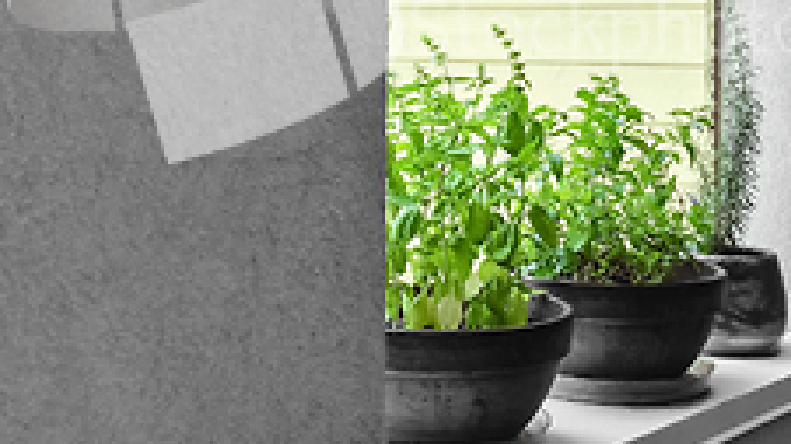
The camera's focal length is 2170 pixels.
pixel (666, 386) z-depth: 2.8 meters
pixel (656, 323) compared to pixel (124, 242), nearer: pixel (124, 242)
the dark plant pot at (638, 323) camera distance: 2.8 meters
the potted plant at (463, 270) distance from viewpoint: 2.5 meters
